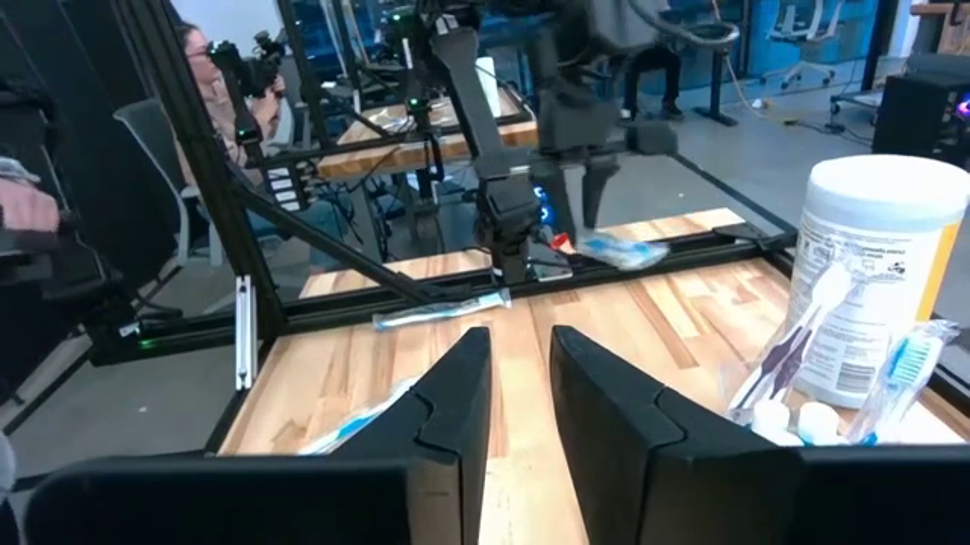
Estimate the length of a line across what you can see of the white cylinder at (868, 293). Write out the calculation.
Physical size ≈ 22.6 cm
Endpoints: (847, 405), (895, 156)
Size in pixels = √((895 - 847)² + (405 - 156)²) = 254 px
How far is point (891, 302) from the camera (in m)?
0.397
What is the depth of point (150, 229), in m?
3.187
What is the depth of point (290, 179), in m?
1.756
